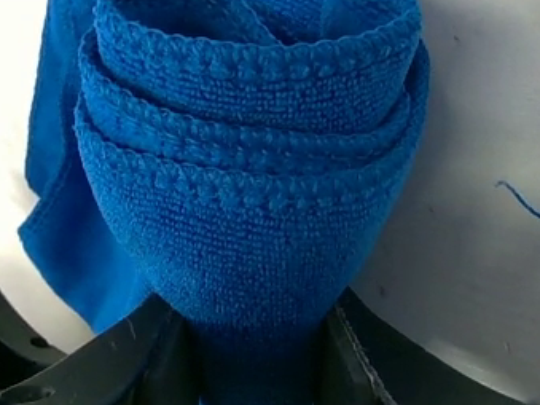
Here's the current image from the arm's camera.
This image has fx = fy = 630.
In which direction and by how much should the end effector translate sideways to align with the blue terry towel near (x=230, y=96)? -> Left: 0.3 cm
